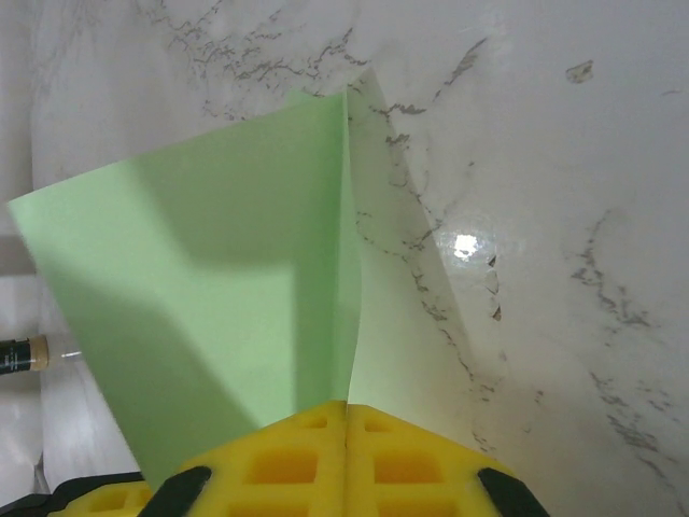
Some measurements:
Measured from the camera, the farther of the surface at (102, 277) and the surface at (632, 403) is the surface at (102, 277).
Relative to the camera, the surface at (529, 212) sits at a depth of 7.8 cm.
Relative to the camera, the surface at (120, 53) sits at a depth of 24.1 cm.
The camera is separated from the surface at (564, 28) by 7.1 cm.
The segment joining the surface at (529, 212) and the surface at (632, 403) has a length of 3.5 cm.
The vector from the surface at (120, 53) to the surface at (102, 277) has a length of 19.1 cm.
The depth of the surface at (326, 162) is 11.0 cm.
